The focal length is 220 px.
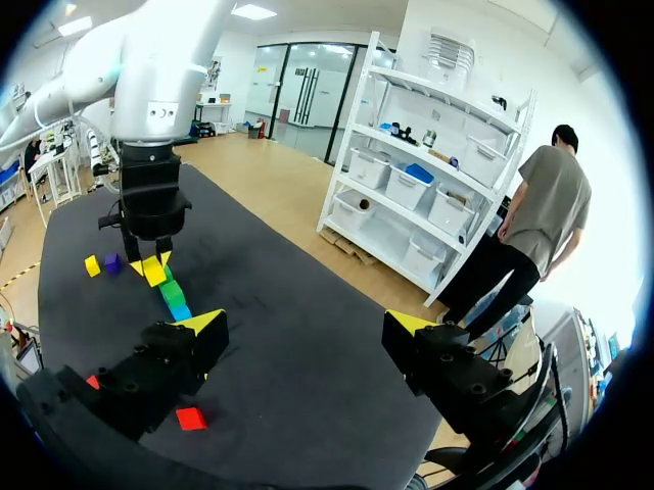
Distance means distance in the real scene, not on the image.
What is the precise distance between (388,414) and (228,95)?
5.057m

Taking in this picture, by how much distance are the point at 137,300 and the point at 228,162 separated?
9.291 feet

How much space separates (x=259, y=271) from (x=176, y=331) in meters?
0.381

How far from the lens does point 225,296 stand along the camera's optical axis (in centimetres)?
37.3

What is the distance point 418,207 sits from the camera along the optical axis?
1.402 m

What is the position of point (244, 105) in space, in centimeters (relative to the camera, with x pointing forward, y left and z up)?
(395.9, 151.5, 293.2)

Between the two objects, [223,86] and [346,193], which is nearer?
[346,193]

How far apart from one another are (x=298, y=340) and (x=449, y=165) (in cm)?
126.3

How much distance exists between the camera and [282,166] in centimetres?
294.6

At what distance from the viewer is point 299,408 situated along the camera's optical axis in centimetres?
24.3

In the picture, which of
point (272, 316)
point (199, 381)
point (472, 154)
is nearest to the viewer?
point (199, 381)

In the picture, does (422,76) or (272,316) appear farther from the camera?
(422,76)

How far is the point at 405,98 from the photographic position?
1.393 m

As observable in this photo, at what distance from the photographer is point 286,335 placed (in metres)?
0.344

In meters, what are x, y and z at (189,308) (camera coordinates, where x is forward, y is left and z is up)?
(0.328, 0.222, -0.128)

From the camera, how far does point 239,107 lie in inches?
154.33

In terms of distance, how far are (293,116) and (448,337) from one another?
4.089 m

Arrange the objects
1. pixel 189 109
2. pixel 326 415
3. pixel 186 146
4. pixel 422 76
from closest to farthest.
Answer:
pixel 189 109 < pixel 326 415 < pixel 422 76 < pixel 186 146

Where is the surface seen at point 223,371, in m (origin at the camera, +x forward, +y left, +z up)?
(0.262, 0.136, -0.202)

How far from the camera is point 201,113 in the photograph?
3543mm

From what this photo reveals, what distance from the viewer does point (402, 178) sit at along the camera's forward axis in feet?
4.234

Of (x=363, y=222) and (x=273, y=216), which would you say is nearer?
(x=363, y=222)

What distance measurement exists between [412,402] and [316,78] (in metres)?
3.948
